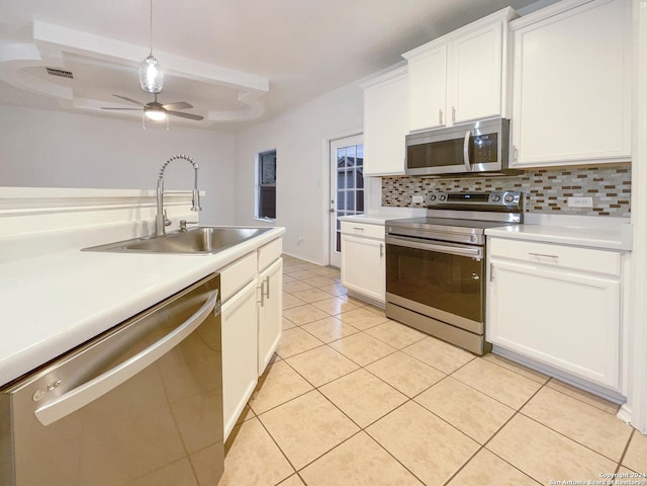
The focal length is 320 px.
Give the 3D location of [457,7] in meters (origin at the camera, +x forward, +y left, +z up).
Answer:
(2.56, -1.07, 1.88)

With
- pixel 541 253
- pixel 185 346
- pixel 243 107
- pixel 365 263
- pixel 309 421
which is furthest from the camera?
pixel 243 107

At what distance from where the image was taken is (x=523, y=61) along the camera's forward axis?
2137 mm

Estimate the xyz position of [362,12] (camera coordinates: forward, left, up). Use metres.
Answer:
(2.68, -0.32, 1.92)

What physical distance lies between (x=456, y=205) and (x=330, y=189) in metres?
2.20

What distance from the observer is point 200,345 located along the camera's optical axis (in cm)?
96

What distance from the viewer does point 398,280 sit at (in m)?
2.67

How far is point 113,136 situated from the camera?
615cm

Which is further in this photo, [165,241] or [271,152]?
[271,152]

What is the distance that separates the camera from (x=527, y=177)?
242cm

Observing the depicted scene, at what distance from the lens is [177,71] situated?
3652mm

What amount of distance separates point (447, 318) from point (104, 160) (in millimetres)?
6648

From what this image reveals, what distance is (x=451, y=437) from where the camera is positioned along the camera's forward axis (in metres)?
1.43

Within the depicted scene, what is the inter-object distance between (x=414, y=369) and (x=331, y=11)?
2.84 meters

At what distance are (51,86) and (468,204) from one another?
5.77 metres

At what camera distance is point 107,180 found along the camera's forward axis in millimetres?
6137

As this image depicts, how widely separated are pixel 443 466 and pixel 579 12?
2.54 metres

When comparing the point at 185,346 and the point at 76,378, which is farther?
the point at 185,346

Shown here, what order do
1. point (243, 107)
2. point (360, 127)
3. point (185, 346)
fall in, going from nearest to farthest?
point (185, 346) → point (360, 127) → point (243, 107)

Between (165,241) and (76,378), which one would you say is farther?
(165,241)

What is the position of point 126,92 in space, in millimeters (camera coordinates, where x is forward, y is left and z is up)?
(4785, 2934, 2240)

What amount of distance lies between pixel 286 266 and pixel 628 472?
4059 mm

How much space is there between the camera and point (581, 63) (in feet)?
6.22
